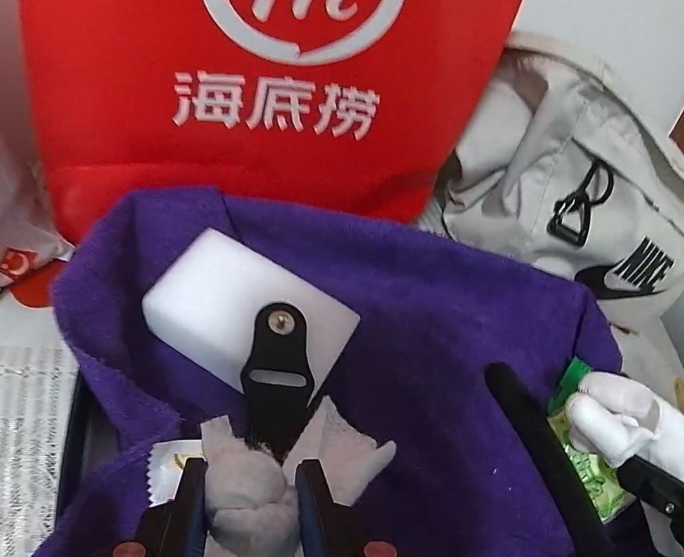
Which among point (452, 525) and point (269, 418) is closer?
point (269, 418)

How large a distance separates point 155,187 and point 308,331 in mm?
108

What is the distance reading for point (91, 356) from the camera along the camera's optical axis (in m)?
0.126

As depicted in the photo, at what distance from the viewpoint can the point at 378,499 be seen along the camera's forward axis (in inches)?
6.59

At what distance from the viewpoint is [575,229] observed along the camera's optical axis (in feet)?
0.874

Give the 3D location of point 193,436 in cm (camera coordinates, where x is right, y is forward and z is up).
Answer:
(-5.6, 14.7, -6.0)

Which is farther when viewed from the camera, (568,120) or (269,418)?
(568,120)

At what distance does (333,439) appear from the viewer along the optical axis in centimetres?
14.6

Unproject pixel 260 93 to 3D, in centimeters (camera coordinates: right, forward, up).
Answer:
(-3.3, 17.9, 8.6)

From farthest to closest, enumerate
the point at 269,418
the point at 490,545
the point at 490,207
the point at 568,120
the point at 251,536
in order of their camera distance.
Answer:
the point at 490,207 → the point at 568,120 → the point at 490,545 → the point at 269,418 → the point at 251,536

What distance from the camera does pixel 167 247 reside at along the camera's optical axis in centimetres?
18.9

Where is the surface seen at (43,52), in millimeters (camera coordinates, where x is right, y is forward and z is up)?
(-113, 127, 103)

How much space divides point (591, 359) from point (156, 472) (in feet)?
0.954

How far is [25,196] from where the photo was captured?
18.3 cm

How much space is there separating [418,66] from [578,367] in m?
0.219

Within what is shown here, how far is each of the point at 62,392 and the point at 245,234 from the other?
119 mm

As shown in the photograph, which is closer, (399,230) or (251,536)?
(251,536)

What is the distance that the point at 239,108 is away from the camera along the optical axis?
183 millimetres

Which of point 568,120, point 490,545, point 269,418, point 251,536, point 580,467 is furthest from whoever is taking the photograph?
point 568,120

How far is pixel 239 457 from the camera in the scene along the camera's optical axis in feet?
0.336

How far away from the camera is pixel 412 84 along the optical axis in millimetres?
200

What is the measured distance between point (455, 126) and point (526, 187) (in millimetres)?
74

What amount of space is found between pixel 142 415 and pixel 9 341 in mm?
89
